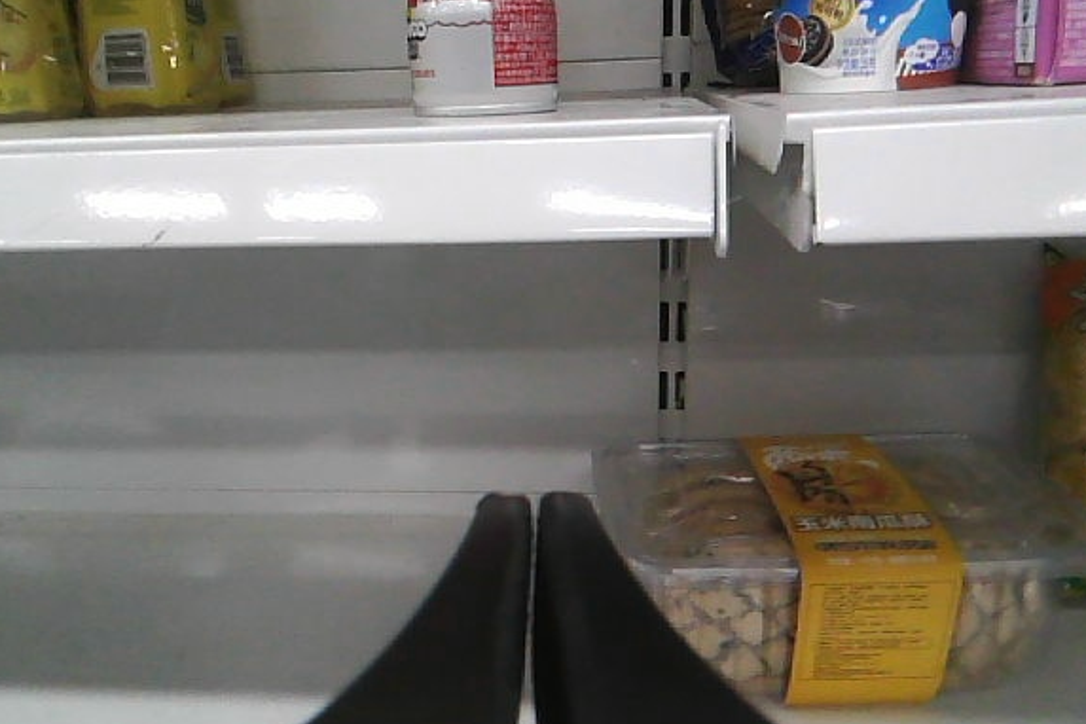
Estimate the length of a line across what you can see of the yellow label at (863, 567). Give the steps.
Actual span: about 14.8 cm
Edge pixels: (841, 437), (886, 701)
Span in the image = sqrt((886 - 841)^2 + (701 - 437)^2) = 268 px
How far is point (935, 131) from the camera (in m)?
0.23
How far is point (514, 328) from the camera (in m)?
0.64
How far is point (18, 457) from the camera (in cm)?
70.7
